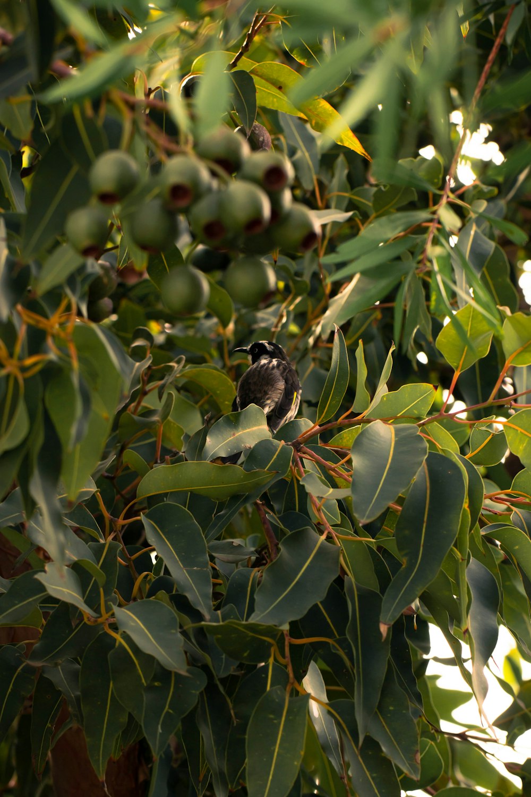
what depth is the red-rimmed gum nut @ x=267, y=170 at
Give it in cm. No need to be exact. Roughly 70 cm.
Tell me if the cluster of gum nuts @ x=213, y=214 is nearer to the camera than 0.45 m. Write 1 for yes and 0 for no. 0
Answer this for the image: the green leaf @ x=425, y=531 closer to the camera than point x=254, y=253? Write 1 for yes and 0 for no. 0
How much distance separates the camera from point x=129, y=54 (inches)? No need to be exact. Around 26 in.
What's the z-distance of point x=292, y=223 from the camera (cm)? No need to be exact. It's 72 cm away.
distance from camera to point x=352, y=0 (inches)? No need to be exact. It's about 26 in away.
